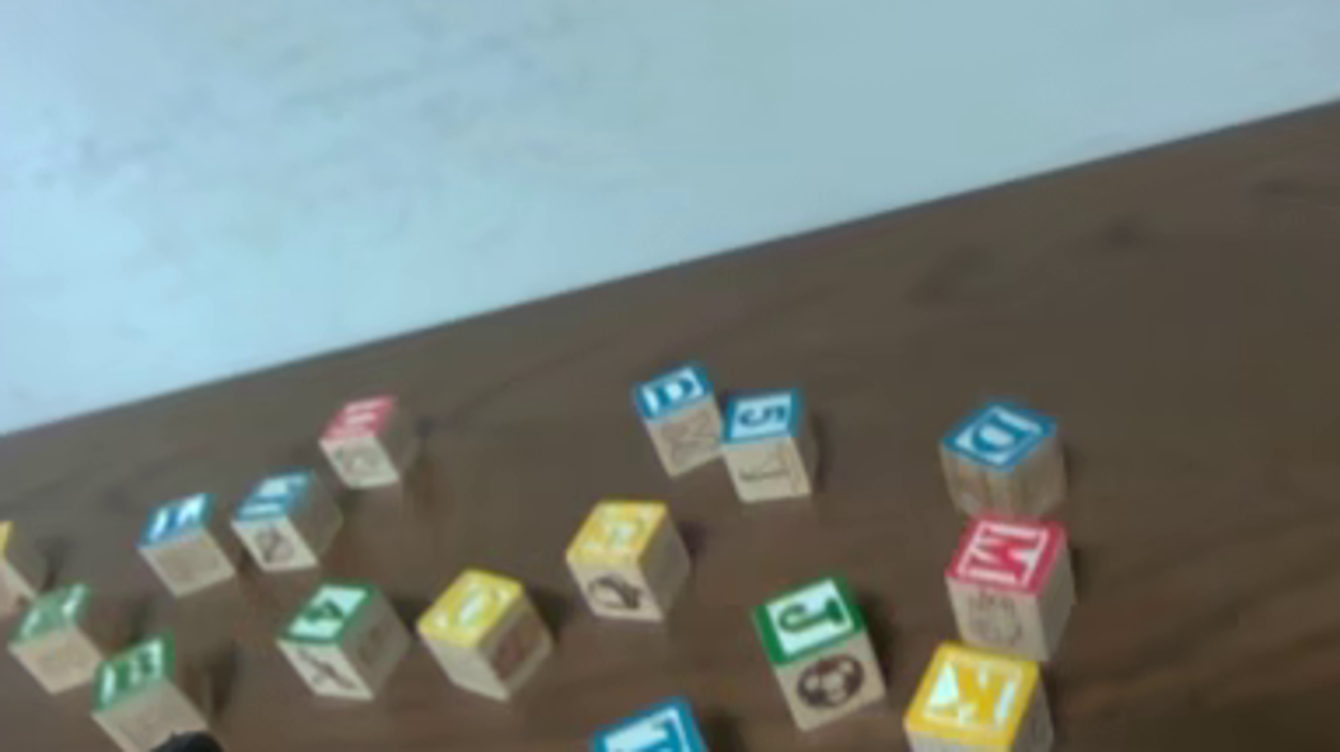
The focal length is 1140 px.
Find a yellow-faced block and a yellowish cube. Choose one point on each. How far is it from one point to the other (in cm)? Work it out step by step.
Yellow-faced block: pixel (981, 729), depth ≈ 30.1 cm
Yellowish cube: pixel (631, 554), depth ≈ 39.8 cm
Difference across the image ≈ 11.0 cm
Depth difference = 39.8 - 30.1 = 9.7 cm
Distance = √(difference across the image² + depth difference²) = √(11.0² + 9.7²) = 14.7 cm
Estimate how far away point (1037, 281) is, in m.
0.525
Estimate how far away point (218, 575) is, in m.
0.507
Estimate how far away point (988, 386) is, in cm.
47.1
